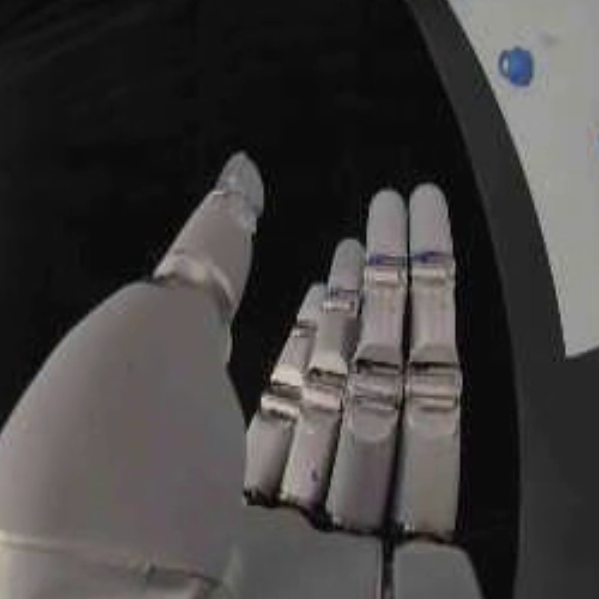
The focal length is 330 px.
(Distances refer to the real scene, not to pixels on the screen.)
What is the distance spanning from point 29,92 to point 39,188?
37.5 centimetres

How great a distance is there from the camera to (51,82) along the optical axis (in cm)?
73.0

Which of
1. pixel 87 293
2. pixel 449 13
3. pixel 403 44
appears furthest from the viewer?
pixel 403 44

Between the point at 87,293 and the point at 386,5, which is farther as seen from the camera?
the point at 386,5

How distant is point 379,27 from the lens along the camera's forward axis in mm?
783

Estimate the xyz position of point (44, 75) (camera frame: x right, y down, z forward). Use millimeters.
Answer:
(-778, -612, 738)

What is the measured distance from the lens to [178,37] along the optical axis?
76.4 cm

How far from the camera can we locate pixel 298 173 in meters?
0.659

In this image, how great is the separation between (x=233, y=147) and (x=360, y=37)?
43.6 cm

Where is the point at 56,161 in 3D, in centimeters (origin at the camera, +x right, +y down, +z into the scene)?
(-61.1, -30.4, 65.7)

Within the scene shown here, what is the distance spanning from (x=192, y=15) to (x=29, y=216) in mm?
653

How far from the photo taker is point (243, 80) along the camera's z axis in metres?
0.722

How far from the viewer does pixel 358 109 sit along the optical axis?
70.5 cm

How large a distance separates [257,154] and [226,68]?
0.243m

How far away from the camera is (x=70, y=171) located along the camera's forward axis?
0.651 metres

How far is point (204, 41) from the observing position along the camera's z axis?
0.758m

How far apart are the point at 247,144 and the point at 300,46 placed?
0.291 meters

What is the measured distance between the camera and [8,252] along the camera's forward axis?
0.589 meters

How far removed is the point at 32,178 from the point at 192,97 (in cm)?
46.9

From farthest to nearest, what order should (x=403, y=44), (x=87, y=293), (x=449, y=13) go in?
1. (x=403, y=44)
2. (x=87, y=293)
3. (x=449, y=13)

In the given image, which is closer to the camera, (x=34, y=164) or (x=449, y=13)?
(x=449, y=13)

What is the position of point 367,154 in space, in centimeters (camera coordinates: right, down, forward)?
(15.1, -24.2, 67.3)
